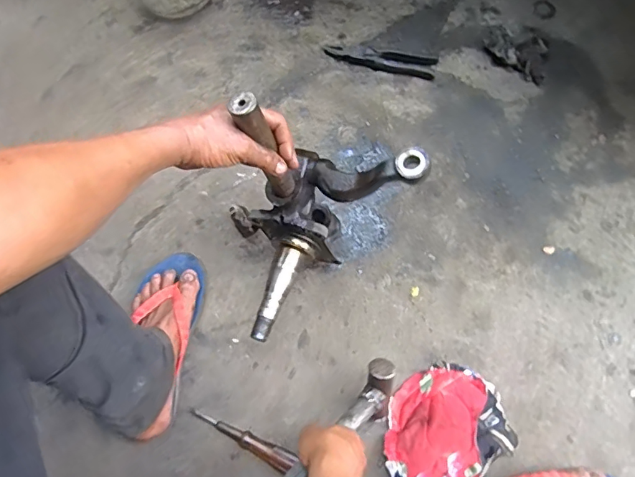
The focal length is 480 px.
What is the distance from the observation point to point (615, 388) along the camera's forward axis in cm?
69.5

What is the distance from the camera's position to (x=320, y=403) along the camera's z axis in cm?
70.0

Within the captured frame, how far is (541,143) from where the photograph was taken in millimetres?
850

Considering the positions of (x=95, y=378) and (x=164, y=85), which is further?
(x=164, y=85)

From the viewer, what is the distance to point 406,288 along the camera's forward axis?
0.76m

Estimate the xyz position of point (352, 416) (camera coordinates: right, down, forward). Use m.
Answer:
(0.044, 0.225, 0.608)

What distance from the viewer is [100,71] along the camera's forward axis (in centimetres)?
92.7

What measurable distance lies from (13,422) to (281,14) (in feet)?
2.83

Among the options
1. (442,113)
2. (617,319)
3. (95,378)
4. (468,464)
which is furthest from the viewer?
(442,113)

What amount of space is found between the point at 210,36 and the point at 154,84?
5.89 inches

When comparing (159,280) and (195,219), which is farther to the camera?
(195,219)

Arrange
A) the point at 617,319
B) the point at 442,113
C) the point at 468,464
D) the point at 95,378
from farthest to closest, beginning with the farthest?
the point at 442,113
the point at 617,319
the point at 468,464
the point at 95,378

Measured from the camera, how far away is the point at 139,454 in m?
0.69

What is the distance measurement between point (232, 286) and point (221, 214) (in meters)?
0.13

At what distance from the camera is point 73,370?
502 mm

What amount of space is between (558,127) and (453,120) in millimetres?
187

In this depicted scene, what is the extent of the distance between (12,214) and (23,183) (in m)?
0.02

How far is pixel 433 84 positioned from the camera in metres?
0.90

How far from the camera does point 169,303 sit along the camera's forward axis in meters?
0.71

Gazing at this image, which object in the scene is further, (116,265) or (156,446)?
(116,265)

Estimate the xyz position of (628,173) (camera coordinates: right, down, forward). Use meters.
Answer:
(0.536, -0.112, 0.815)

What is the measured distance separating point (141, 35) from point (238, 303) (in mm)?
590

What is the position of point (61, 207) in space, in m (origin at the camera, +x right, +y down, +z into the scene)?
(-0.178, -0.022, 0.335)
